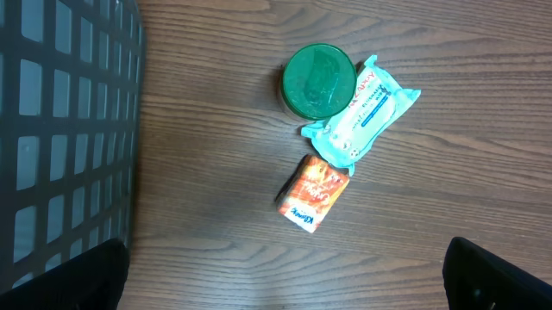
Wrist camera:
the small orange packet at x=319, y=183 aperture needed ... 5.2 centimetres
the small orange packet at x=319, y=183 longest visible dimension ... 7.3 centimetres
distance between the teal wipes packet at x=341, y=134 and the lid at x=319, y=81 ... 8.4 centimetres
the lid aperture needed ... 6.3 centimetres
greater camera distance (the small orange packet at x=319, y=183, the lid) ... the small orange packet
